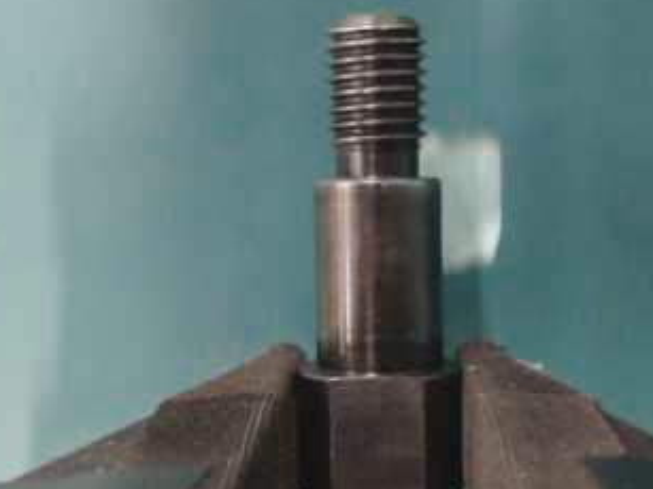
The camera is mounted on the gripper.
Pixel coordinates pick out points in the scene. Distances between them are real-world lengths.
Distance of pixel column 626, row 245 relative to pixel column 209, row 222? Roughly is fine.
Approximately 5 cm

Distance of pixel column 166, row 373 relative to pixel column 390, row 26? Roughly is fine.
Approximately 5 cm

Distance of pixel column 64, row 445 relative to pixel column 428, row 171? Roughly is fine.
Approximately 6 cm

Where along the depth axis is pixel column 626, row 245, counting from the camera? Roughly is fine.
Approximately 17 cm

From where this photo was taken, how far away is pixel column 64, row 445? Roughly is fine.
Approximately 18 cm

